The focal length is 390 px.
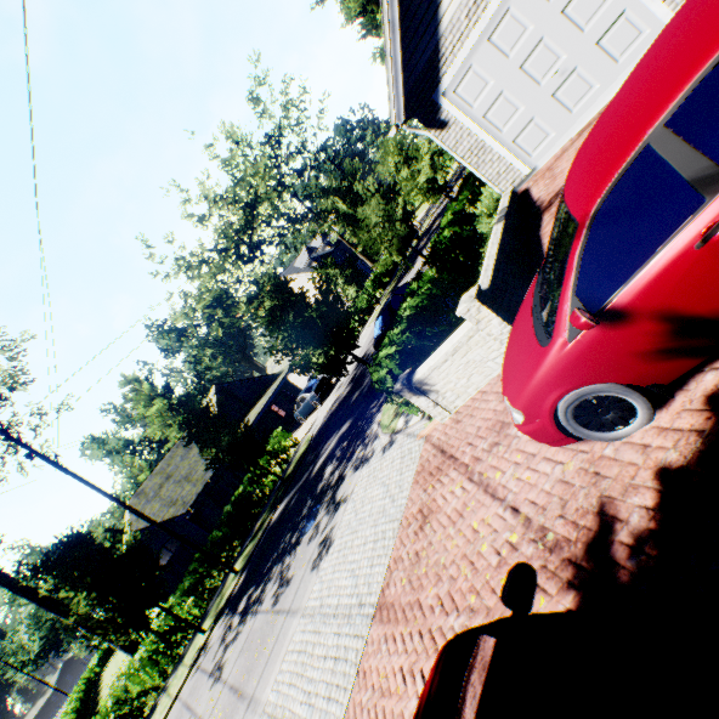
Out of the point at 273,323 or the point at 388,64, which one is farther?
the point at 273,323

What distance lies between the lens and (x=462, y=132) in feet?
31.6

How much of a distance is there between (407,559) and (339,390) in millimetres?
17977

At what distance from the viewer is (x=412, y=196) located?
24.1 m

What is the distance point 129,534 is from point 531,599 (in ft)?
61.8

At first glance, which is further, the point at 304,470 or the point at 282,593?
the point at 304,470

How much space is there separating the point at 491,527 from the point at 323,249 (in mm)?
60330

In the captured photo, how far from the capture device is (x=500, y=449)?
5603mm

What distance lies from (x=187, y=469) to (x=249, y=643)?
947 inches

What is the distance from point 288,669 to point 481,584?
594 centimetres

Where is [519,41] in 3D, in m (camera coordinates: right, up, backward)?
(3.36, 6.71, -8.23)

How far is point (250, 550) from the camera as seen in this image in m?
17.8

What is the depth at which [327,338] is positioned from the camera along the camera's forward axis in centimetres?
1245

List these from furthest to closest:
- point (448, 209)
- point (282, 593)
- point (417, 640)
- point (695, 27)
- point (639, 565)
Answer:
point (448, 209), point (282, 593), point (417, 640), point (639, 565), point (695, 27)

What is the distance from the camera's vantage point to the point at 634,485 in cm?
319

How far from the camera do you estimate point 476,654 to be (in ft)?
6.38

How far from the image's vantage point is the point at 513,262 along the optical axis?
25.4 ft

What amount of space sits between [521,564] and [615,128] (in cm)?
298

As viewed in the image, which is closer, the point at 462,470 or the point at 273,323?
the point at 462,470

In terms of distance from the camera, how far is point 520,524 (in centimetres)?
434

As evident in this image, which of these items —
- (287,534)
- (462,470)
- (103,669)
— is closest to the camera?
(462,470)

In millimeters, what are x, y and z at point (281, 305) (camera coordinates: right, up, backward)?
(-2510, 1731, -12304)

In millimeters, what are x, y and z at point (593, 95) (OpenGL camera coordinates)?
(4999, 5667, -8405)
